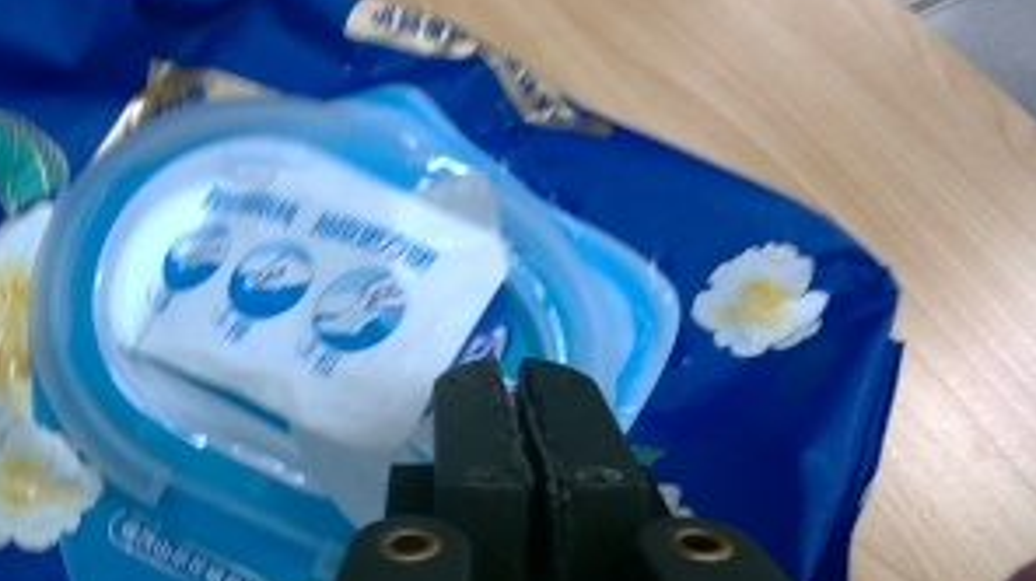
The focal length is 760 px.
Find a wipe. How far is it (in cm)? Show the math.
Pixel: (320, 281)
Endpoints: (124, 210), (453, 357)
Span in pixels = sqrt((453 - 124)^2 + (357 - 210)^2) = 360 px
Real span: about 6.2 cm
Depth = focal length * real span / span in pixels = 760 * 6.2 / 360 = 13.1 cm
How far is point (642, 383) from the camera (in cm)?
13.9
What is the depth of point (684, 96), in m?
0.228
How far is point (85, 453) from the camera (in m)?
0.123
